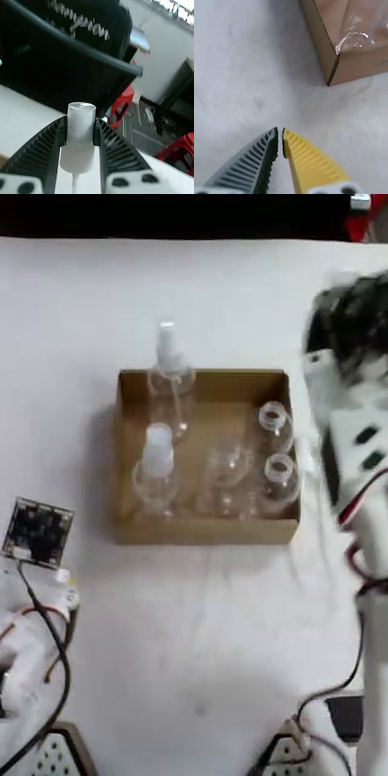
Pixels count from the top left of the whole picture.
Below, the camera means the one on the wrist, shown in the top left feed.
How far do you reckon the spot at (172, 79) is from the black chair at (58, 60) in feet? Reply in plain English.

Best guess: 6.6 feet.

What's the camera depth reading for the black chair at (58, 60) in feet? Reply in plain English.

1.9 feet from the camera.

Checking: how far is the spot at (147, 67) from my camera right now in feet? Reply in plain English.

Roughly 7.3 feet from the viewpoint.

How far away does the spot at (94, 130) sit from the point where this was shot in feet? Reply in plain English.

Around 0.4 feet.

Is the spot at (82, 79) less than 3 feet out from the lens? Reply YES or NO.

YES

